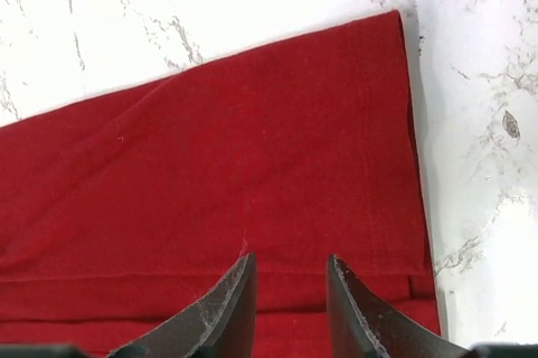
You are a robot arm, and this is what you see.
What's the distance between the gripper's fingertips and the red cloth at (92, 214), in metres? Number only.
0.179

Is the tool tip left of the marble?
Yep.

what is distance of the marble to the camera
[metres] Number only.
0.186

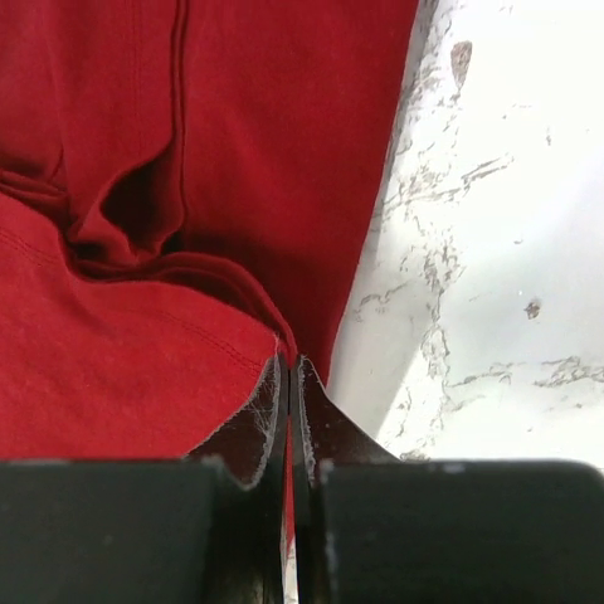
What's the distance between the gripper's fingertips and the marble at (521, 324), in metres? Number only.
0.099

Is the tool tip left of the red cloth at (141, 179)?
Nope.

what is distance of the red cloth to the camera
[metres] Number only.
0.217

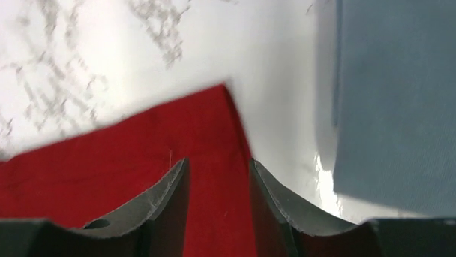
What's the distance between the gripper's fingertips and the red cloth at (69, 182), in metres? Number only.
0.121

